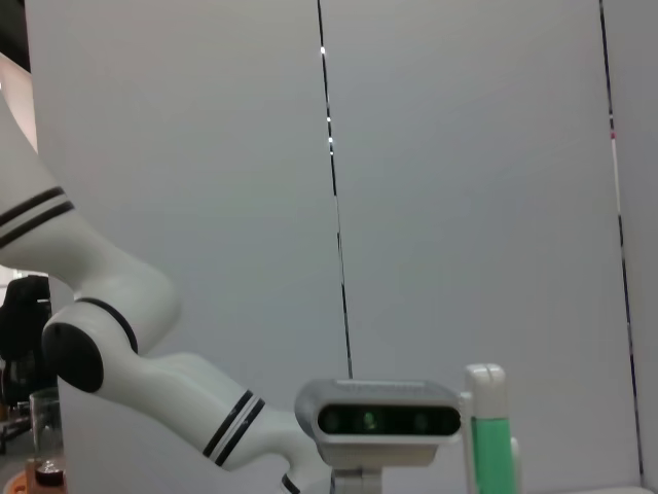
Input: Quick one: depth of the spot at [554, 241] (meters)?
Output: 0.886
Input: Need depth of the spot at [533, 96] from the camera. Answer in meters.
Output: 0.888
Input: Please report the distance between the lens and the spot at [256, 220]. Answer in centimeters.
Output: 87.1
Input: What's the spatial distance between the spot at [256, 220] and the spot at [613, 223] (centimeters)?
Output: 50.4
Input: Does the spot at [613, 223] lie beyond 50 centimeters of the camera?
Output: yes
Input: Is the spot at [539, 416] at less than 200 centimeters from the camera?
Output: yes
